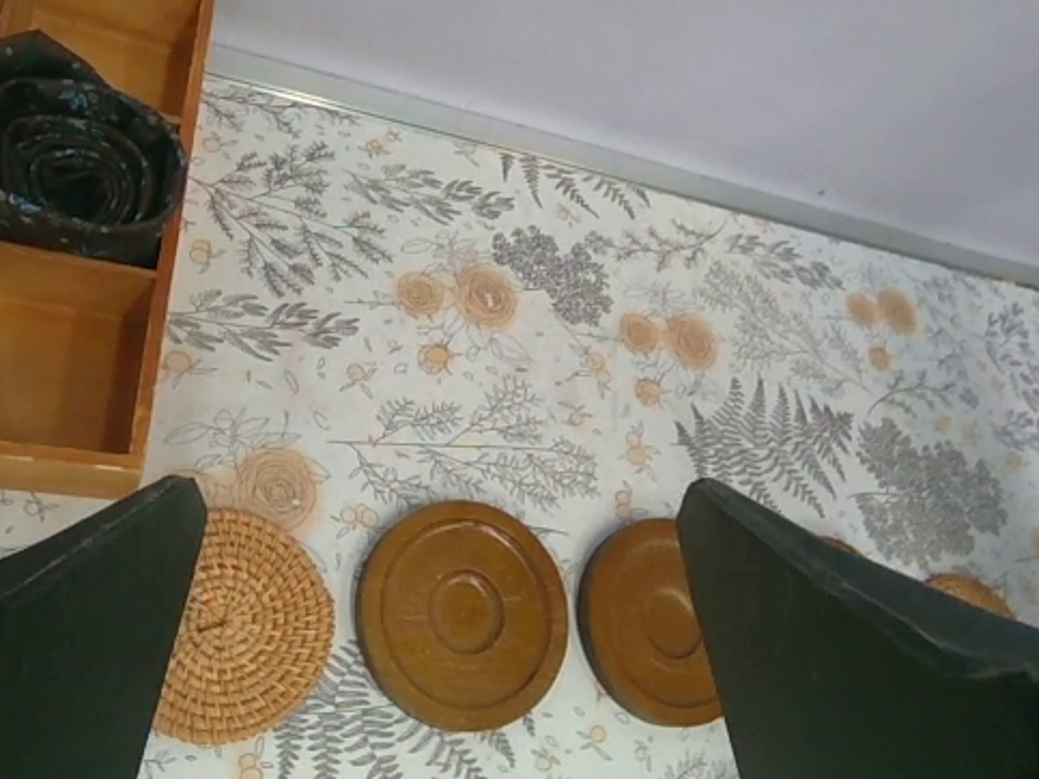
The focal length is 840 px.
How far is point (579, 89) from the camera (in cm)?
53.0
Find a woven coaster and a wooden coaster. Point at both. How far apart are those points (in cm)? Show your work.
Woven coaster: pixel (254, 633), depth ≈ 36.4 cm
Wooden coaster: pixel (461, 612), depth ≈ 40.6 cm
Gap in the image plane ≈ 9.0 cm
Depth gap = 40.6 - 36.4 = 4.2 cm
Distance = sqrt(gap in the image plane^2 + depth gap^2) = sqrt(9.0^2 + 4.2^2) = 9.9 cm
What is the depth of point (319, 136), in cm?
48.2
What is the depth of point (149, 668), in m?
0.128
